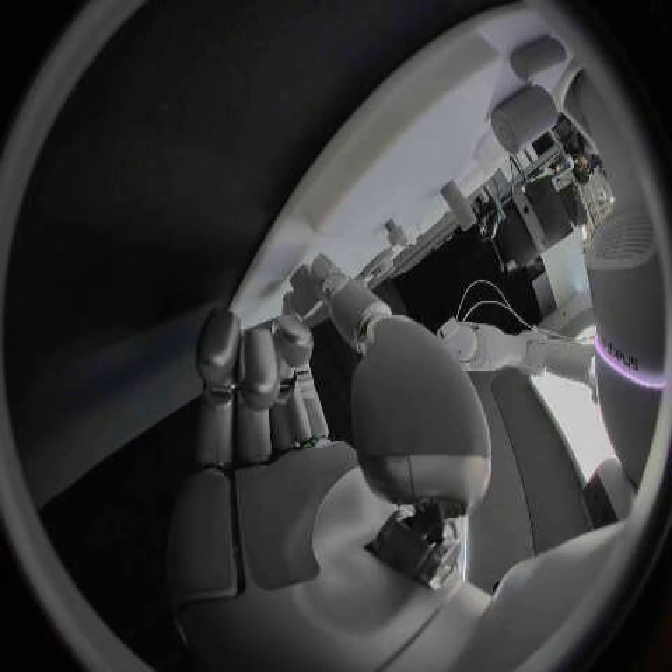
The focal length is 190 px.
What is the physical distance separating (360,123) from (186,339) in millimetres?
144

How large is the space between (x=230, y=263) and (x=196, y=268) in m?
0.020

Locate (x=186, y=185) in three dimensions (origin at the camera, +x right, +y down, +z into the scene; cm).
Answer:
(-4.7, -3.9, 4.4)

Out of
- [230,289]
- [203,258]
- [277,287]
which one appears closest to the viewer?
[203,258]

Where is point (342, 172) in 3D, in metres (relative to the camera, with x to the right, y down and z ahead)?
(0.005, -0.053, 0.067)

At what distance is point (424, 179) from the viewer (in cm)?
10.1

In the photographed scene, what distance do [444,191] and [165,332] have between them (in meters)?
0.228

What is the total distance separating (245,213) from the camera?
7.2 cm

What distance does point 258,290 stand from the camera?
0.121 metres

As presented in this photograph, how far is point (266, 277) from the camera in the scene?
116 mm

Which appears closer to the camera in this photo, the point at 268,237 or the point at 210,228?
the point at 210,228

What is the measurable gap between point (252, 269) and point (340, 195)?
0.201 ft

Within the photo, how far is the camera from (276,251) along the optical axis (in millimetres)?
99

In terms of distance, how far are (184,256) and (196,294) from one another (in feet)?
0.093

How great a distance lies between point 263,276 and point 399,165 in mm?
91

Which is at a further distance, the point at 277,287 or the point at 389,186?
the point at 277,287

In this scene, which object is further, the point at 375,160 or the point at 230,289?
the point at 230,289

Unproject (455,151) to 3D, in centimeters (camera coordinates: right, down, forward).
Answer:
(8.4, -9.8, 8.7)

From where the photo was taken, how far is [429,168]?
90 millimetres

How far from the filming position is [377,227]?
125mm

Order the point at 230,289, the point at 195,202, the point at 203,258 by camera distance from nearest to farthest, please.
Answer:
the point at 195,202 → the point at 203,258 → the point at 230,289

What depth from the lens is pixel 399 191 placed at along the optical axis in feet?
0.316

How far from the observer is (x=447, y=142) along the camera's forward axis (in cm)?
7.2
